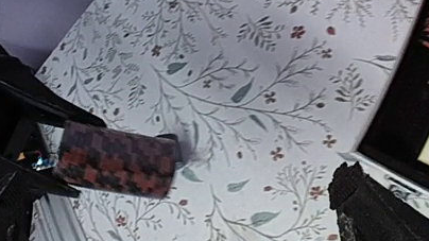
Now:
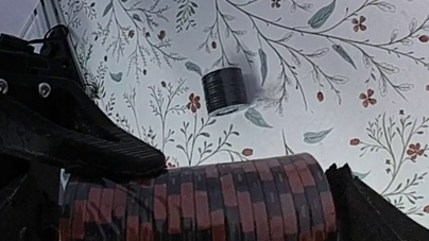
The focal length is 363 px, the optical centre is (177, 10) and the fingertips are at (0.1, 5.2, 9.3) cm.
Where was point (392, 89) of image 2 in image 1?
[296, 146]
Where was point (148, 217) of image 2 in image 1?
[94, 169]
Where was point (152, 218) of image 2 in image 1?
[97, 169]
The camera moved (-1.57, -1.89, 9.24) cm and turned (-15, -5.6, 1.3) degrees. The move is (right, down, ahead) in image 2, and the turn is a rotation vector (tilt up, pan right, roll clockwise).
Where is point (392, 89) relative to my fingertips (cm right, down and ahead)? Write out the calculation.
Same point in image 1: (296, 146)
Lens distortion: too large to triangulate
Depth ≈ 24.2 cm
Right of the camera ≈ 16.7 cm
Down from the camera ≈ 6.1 cm
Offset = (right, down, depth) - fingertips = (16.7, 6.1, 24.2) - (0.1, 5.2, 9.3) = (16.6, 0.9, 14.9) cm
Is that point where the fingertips would close? no
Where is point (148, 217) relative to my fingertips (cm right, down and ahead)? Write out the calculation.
Same point in image 1: (94, 169)
Lens distortion: significant, but it mostly cancels in the depth
Corrected for the turn = (94, 169) rotated by (15, 5.6, -1.3) degrees = (138, 65)
Parallax in y = 65 - 217 = -152 px
Pixels from centre = 65 - 10 = 55 px
Depth = (focal length × move down - pixels from centre × move ahead) / parallax = (363 × (-1.89) - 55 × 9.24) / (-152) = (-686.07 - 508.2) / (-152) = -1194.27 / (-152) = 7.9 cm
Right of the camera ≈ -0.7 cm
Down from the camera ≈ 5.0 cm
Offset = (right, down, depth) - fingertips = (-0.7, 5.0, 7.9) - (0.1, 5.2, 9.3) = (-0.8, -0.2, -1.4) cm
Is that point where the fingertips would close? yes
